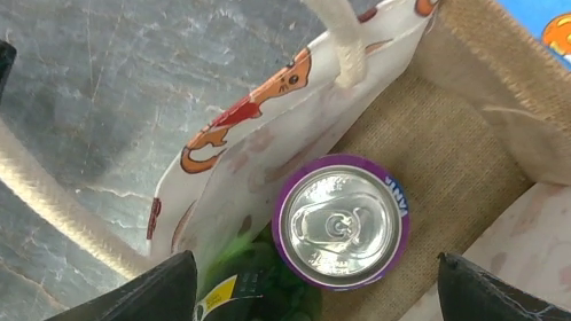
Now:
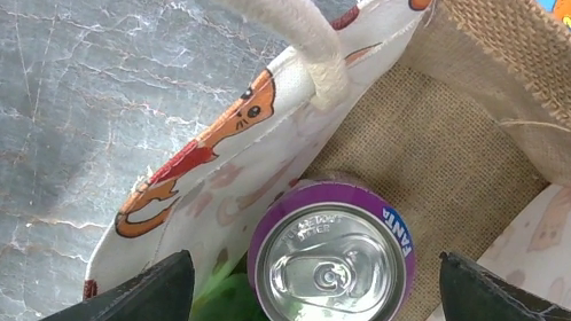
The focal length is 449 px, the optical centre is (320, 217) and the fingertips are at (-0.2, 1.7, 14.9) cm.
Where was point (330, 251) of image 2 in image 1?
[341, 206]
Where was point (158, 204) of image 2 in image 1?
[211, 149]
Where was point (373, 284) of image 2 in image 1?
[373, 236]
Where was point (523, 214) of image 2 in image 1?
[510, 209]
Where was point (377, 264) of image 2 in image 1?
[379, 219]
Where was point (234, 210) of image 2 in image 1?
[261, 181]
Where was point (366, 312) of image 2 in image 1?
[366, 259]
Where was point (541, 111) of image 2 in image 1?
[516, 103]
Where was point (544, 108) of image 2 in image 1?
[516, 99]
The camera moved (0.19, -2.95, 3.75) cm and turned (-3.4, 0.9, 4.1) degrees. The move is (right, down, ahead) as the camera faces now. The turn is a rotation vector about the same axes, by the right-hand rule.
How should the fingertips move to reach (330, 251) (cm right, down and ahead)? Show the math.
In image 1: (341, 206)
Lens distortion: small
With the camera's turn undone = (341, 206) rotated by (3.4, -0.9, -4.1) degrees = (332, 178)
Parallax in y = 178 - 251 = -73 px
Pixels from centre = 178 - 217 = -39 px
Depth = (focal length * move down - pixels from centre * move ahead) / parallax = (449 * (-2.95) - (-39) * 3.75) / (-73) = (-1324.55 - (-146.25)) / (-73) = -1178.3 / (-73) = 16.1 cm
Right of the camera = (x - centre x) * depth / focal length = (330 - 320) * 16.1 / 449 = 0.4 cm
Down from the camera = (y - centre y) * depth / focal length = (251 - 217) * 16.1 / 449 = 1.2 cm
Offset = (right, down, depth) - fingertips = (0.4, 1.2, 16.1) - (-0.2, 1.7, 14.9) = (0.6, -0.5, 1.2) cm
Would closing now pinch that exact spot? maybe
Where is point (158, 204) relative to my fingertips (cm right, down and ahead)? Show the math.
In image 1: (211, 149)
Lens distortion: small
With the camera's turn undone = (211, 149) rotated by (3.4, -0.9, -4.1) degrees = (197, 130)
Parallax in y = 130 - 204 = -74 px
Pixels from centre = 130 - 217 = -87 px
Depth = (focal length * move down - pixels from centre * move ahead) / parallax = (449 * (-2.95) - (-87) * 3.75) / (-74) = (-1324.55 - (-326.25)) / (-74) = -998.3 / (-74) = 13.5 cm
Right of the camera = (x - centre x) * depth / focal length = (158 - 320) * 13.5 / 449 = -4.9 cm
Down from the camera = (y - centre y) * depth / focal length = (204 - 217) * 13.5 / 449 = -0.4 cm
Offset = (right, down, depth) - fingertips = (-4.9, -0.4, 13.5) - (-0.2, 1.7, 14.9) = (-4.7, -2.1, -1.4) cm
Would closing now pinch that exact spot? no
